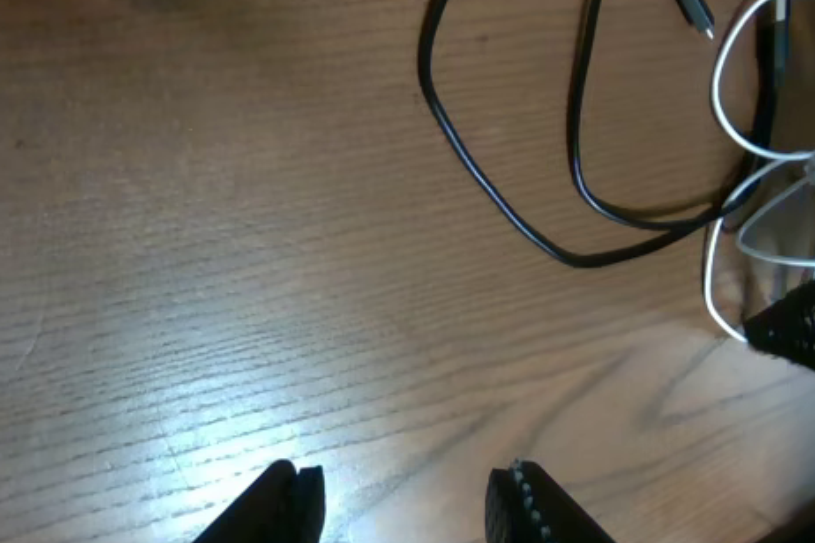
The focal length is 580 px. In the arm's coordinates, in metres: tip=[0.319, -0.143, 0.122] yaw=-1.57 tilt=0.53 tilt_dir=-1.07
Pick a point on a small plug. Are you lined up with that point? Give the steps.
Small plug: at (695, 14)
Going straight down, the gripper lands at: (241, 314)
Offset right in the image ≈ 0.213 m
Offset up in the image ≈ 0.126 m
Image right, in the arm's axes = (cos(yaw), sin(yaw)) = (cos(-1.57), sin(-1.57)) = (0.001, -1.000)
Image up, in the arm's axes = (-sin(yaw), cos(yaw)) = (1.000, 0.001)
Move = offset right × image right + offset up × image up = 0.213 × (0.001, -1.000) + 0.126 × (1.000, 0.001) = (0.126, -0.213) m
Goal = tip + move = (0.319, -0.143) + (0.126, -0.213) = (0.445, -0.356) m
Length of the move = √(0.126² + (-0.213)²) = 0.247 m
Lined up (within 0.02 m)? 0.247 ≥ 0.02, so no
